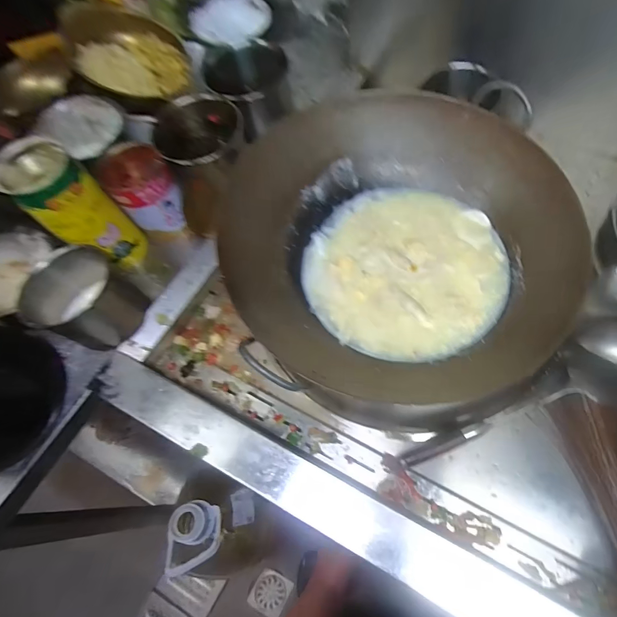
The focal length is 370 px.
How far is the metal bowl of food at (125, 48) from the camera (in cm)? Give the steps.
Opposite edges: (60, 10), (189, 90)
Real size: about 27.1 cm
Size in pixels = sqrt((189 - 60)^2 + (90 - 10)^2) = 152 px
Distance = focal length * real size / size in pixels = 370 * 27.1 / 152 = 66.0 cm
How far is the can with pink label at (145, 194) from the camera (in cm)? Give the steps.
Opposite edges: (111, 148), (182, 232)
Real size: about 17.6 cm
Size in pixels = sqrt((182 - 111)^2 + (232 - 148)^2) = 110 px
Distance = focal length * real size / size in pixels = 370 * 17.6 / 110 = 59.2 cm
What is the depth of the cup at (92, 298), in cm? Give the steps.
Opposite edges: (27, 278), (143, 320)
Real size: about 19.2 cm
Size in pixels = sqrt((143 - 27)^2 + (320 - 278)^2) = 123 px
Distance = focal length * real size / size in pixels = 370 * 19.2 / 123 = 57.8 cm
